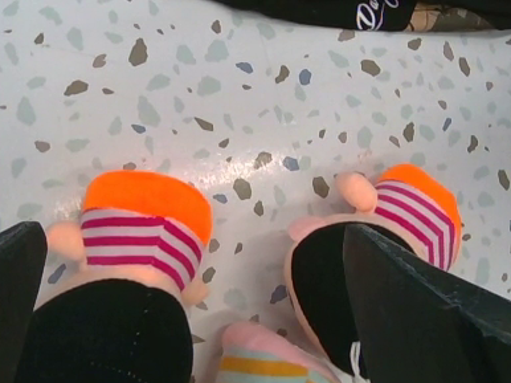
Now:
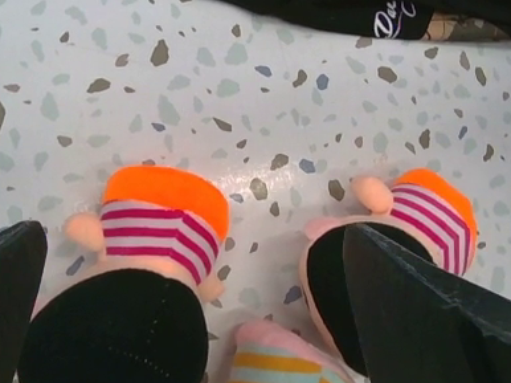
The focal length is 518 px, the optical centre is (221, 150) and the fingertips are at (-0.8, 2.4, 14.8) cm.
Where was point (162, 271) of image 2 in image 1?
[144, 280]
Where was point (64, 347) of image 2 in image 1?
[45, 363]
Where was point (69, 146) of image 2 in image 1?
[47, 151]
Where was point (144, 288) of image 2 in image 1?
[126, 299]
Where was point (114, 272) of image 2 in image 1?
[95, 282]
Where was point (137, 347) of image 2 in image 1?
[119, 361]
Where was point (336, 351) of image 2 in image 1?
[322, 351]
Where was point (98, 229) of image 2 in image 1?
[78, 238]
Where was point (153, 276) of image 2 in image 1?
[134, 286]
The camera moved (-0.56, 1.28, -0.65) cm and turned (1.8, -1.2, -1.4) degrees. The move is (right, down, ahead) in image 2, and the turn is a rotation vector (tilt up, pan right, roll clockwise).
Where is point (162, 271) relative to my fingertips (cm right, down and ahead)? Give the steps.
Same point in image 1: (144, 280)
Lens distortion: small
Without the rotation = (144, 280) rotated by (-1.8, 1.2, 1.4) degrees = (151, 295)
Shift in y = 295 - 271 = 24 px
Pixels from centre = 295 - 150 = 145 px
Depth = (focal length * move down - pixels from centre * move ahead) / shift = (518 * 1.28 - 145 * (-0.65)) / 24 = (663.04 - (-94.25)) / 24 = 757.29 / 24 = 31.6 cm
Right of the camera = (x - centre x) * depth / focal length = (162 - 221) * 31.6 / 518 = -3.6 cm
Down from the camera = (y - centre y) * depth / focal length = (271 - 150) * 31.6 / 518 = 7.4 cm
From the fingertips = (right, down, depth) - fingertips = (-3.6, 7.4, 31.6) - (-0.8, 2.4, 14.8) = (-2.8, 5.0, 16.8) cm
Between the fingers? no
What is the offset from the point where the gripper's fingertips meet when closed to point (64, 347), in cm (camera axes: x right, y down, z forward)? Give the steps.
Same point in image 1: (45, 363)
Lens distortion: small
Without the rotation = (45, 363) rotated by (-1.8, 1.2, 1.4) degrees = (49, 376)
Shift in y = 376 - 347 = 29 px
Pixels from centre = 376 - 150 = 226 px
Depth = (focal length * move down - pixels from centre * move ahead) / shift = (518 * 1.28 - 226 * (-0.65)) / 29 = (663.04 - (-146.9)) / 29 = 809.94 / 29 = 27.9 cm
Right of the camera: about -8.6 cm
Down from the camera: about 10.7 cm
From the fingertips = (right, down, depth) - fingertips = (-8.6, 10.7, 27.9) - (-0.8, 2.4, 14.8) = (-7.8, 8.3, 13.1) cm
Between the fingers? no
